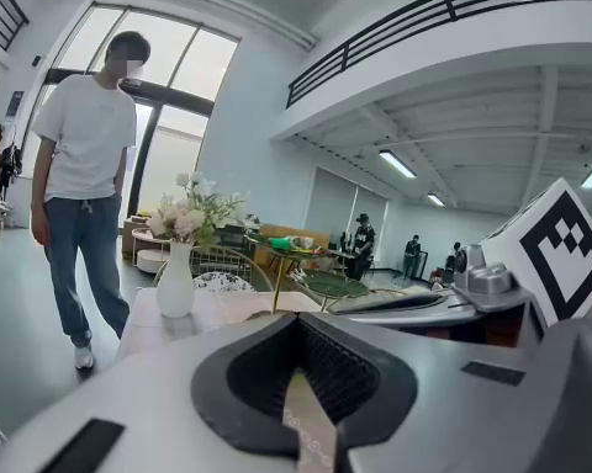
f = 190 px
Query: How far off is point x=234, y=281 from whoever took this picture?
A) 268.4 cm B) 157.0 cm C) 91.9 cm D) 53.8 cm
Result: C
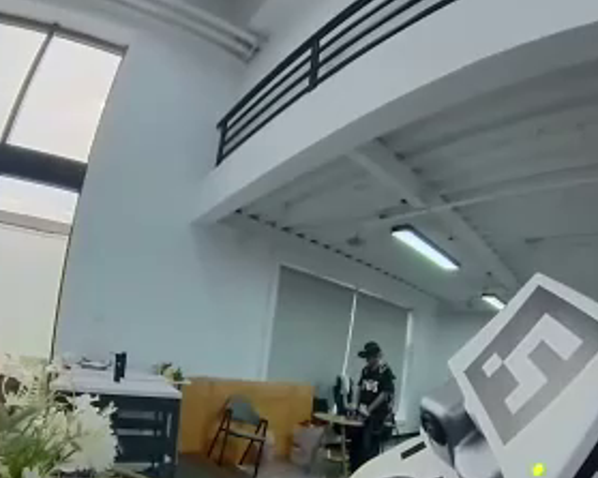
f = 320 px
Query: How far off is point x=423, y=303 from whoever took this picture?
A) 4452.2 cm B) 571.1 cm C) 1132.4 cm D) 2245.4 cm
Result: B
